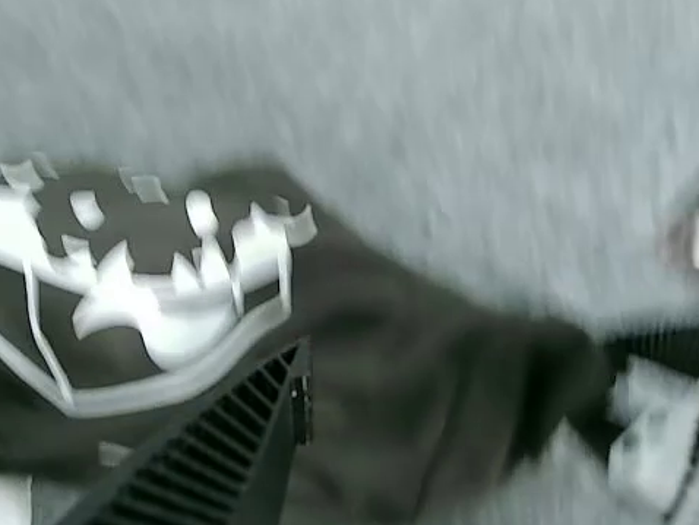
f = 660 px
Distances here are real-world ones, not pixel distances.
Operator: What's the length of the vector from point (550,287) to point (284,91)? Roughly is fine.
Robot: A straight line from point (550,287) to point (284,91) would be 15 cm long.
Operator: Who is nearer to the camera, point (436,138) or point (183,451)?
Robot: From the camera's viewpoint, the closer of point (436,138) and point (183,451) is point (183,451).
Operator: Say the depth of point (284,91). Roughly is fine.
Robot: The distance between the camera and point (284,91) comes out to 30 cm.
Operator: Looking at this photo, what's the depth of point (587,309)? Roughly is fine.
Robot: Point (587,309) appears at a camera distance of 28 cm.
